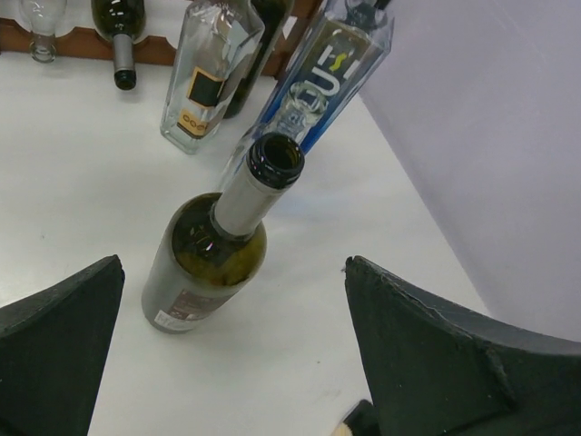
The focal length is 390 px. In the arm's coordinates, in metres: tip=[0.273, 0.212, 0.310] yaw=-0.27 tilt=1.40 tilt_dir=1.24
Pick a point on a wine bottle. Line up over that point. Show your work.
Wine bottle: pixel (221, 32)
Going straight down, the gripper lands at: (136, 367)
Offset right in the image ~ 0.021 m
Offset up in the image ~ 0.274 m
Image right, in the arm's axes = (cos(yaw), sin(yaw)) = (cos(-0.27), sin(-0.27)) = (0.964, -0.267)
Image up, in the arm's axes = (-sin(yaw), cos(yaw)) = (0.267, 0.964)
Move = offset right * image right + offset up * image up = 0.021 * (0.964, -0.267) + 0.274 * (0.267, 0.964) = (0.093, 0.259) m
Goal = tip + move = (0.273, 0.212) + (0.093, 0.259) = (0.366, 0.471) m
Length of the move = sqrt(0.093**2 + 0.259**2) = 0.275 m
Lined up already (within 0.02 m)? 0.275 >= 0.02, so no
